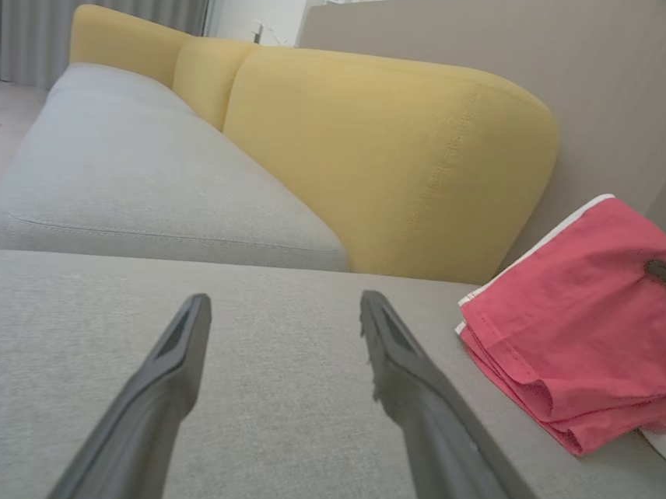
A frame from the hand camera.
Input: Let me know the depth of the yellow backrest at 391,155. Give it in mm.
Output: about 699 mm
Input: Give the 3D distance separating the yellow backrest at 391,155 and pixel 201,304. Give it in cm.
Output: about 64.5 cm
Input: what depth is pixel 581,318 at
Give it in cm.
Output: about 31.8 cm
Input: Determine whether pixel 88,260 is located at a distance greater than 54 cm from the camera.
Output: no
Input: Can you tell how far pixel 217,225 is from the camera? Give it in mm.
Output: about 547 mm
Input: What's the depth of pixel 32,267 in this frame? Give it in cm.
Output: about 27.1 cm
